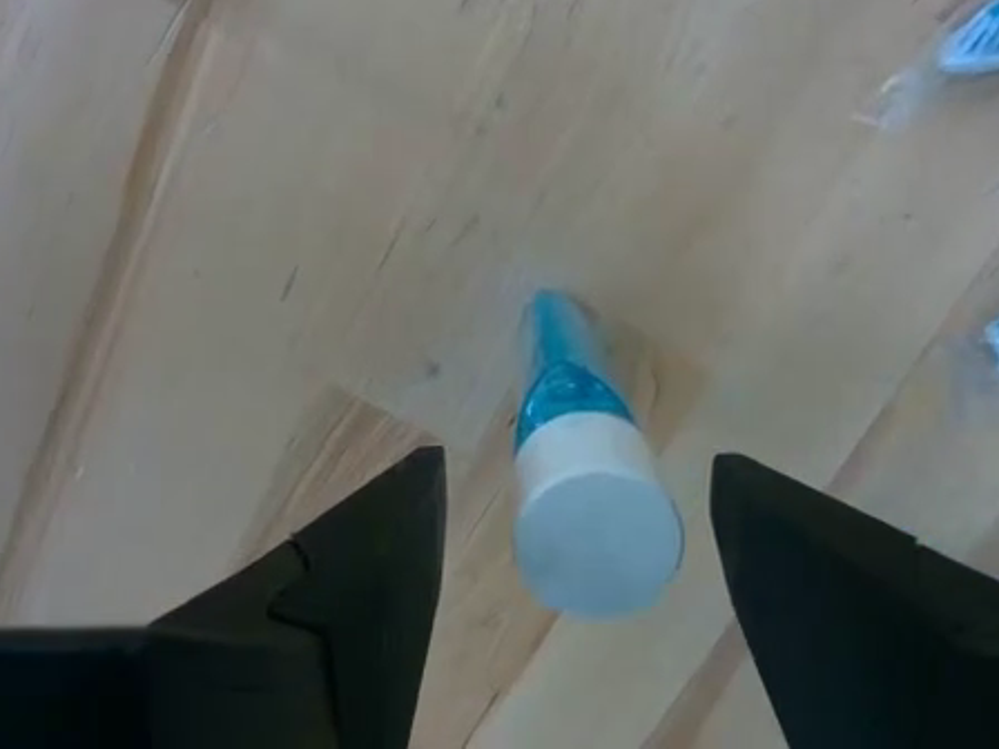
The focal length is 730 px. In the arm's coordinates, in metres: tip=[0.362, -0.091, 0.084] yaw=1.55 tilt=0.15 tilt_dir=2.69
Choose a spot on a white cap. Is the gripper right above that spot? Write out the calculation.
White cap: at (600, 524)
Spot straight below the gripper: (581, 482)
Offset right in the image ≈ -0.002 m
Offset up in the image ≈ 0.007 m, after correcting for the viewing angle (in raw pixels, the point is below the landing spot)
Image right, in the arm's axes = (cos(yaw), sin(yaw)) = (cos(1.55), sin(1.55)) = (0.021, 1.000)
Image up, in the arm's axes = (-sin(yaw), cos(yaw)) = (-1.000, 0.021)
Move = offset right * image right + offset up * image up = -0.002 * (0.021, 1.000) + 0.007 * (-1.000, 0.021) = (-0.007, -0.002) m
New position = tip + move = (0.362, -0.091) + (-0.007, -0.002) = (0.355, -0.093) m
Distance to move = sqrt((-0.007)^2 + (-0.002)^2) = 0.007 m
Lined up (within 0.02 m)? 0.007 < 0.02, so yes
